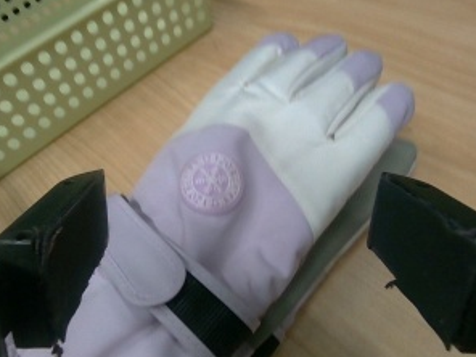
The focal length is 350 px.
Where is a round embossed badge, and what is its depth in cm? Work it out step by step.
Pixel: (209, 176)
Opposite edges: (180, 183), (242, 183)
Size in the image = 242 - 180 = 62 px
Actual size: about 2.7 cm
Distance = focal length * actual size / size in the image = 350 * 2.7 / 62 = 15.2 cm
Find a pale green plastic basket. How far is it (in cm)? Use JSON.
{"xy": [13, 94], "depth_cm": 26.0}
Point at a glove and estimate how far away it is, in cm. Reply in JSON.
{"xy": [253, 177], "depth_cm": 16.0}
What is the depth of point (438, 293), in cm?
7.2
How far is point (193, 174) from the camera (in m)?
0.16
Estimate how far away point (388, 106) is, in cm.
17.4
